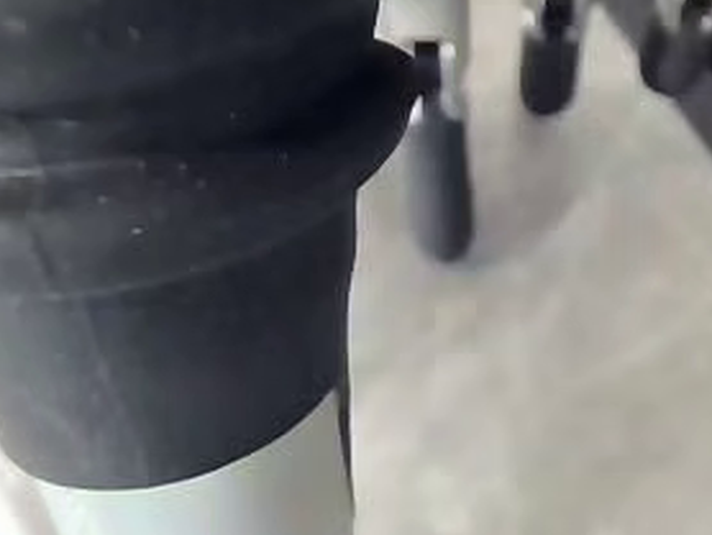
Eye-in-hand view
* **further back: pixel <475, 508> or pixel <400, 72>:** pixel <475, 508>
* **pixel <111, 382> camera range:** 6.7 centimeters
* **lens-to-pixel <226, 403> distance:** 7.1 centimeters
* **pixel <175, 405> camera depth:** 6.9 centimeters
